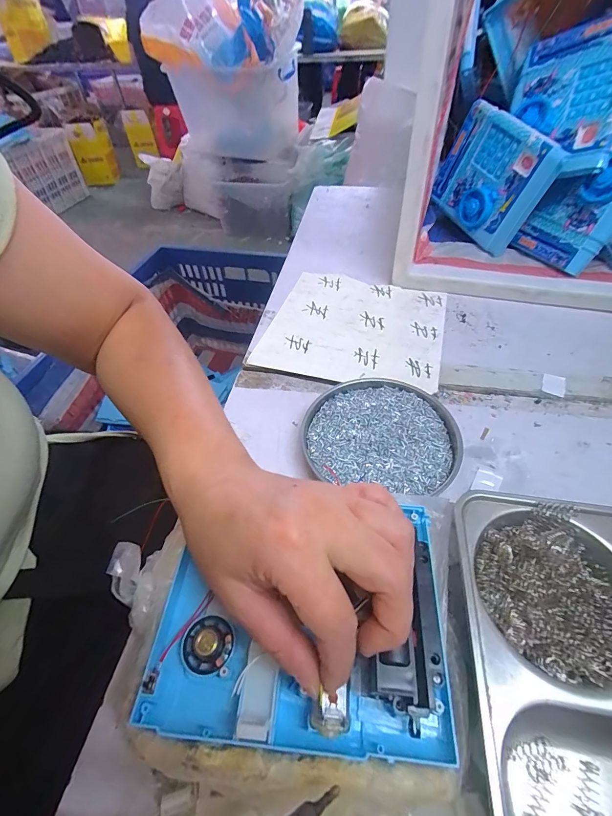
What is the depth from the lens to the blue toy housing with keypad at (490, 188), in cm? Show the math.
Opposite edges: (526, 125), (458, 228)
Physical span parallel to the image plane ≈ 17.3 cm
Apparent span = √((526 − 458)² + (228 − 125)²) = 123 px
Focal length ≈ 360 px
Distance from the camera = focal length × physical span ÷ apparent span = 360 × 17.3 ÷ 123 = 50.6 cm
